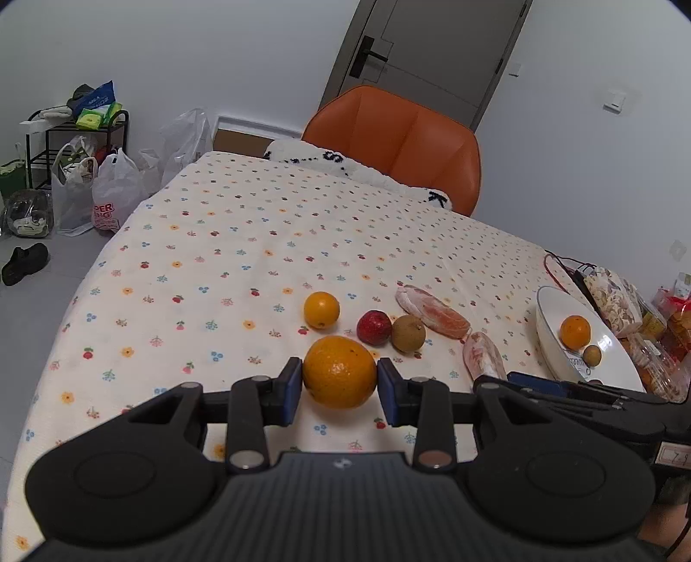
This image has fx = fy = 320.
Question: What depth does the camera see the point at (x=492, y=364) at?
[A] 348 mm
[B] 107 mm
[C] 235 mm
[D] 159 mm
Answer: C

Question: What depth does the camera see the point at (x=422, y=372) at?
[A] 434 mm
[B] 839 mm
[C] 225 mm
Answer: C

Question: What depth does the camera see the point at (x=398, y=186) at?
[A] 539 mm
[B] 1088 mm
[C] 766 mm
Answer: C

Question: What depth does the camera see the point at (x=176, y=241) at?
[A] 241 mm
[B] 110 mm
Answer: A

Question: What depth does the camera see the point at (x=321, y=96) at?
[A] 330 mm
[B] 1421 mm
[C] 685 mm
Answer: B

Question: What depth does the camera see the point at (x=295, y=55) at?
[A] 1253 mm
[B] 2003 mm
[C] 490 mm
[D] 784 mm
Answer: A

